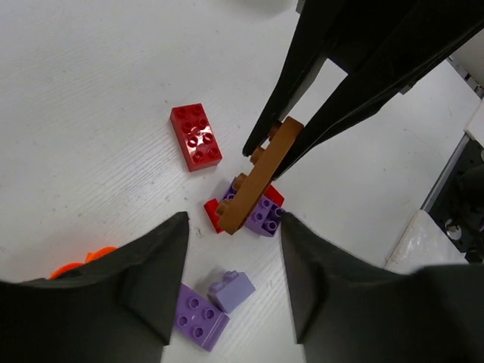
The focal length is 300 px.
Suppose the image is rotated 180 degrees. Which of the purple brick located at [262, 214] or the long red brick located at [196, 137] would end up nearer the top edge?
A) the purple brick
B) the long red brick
A) the purple brick
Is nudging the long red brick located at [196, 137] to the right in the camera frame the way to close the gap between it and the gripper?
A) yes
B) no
A) yes
